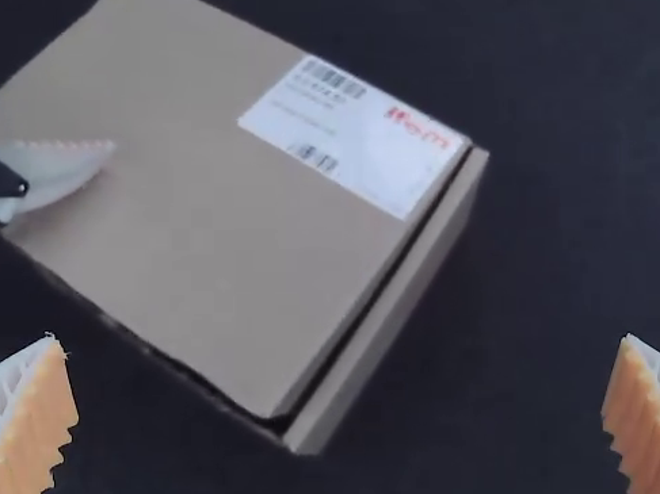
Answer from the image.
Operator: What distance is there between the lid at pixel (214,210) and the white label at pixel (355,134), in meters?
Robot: 0.06 meters.
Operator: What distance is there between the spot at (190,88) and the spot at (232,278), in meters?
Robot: 0.08 meters.
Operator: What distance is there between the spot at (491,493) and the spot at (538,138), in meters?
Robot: 0.17 meters.
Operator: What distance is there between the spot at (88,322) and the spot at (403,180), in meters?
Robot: 0.18 meters.
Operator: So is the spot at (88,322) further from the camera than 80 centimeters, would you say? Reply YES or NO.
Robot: NO.
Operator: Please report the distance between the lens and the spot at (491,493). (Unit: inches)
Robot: 12 inches.
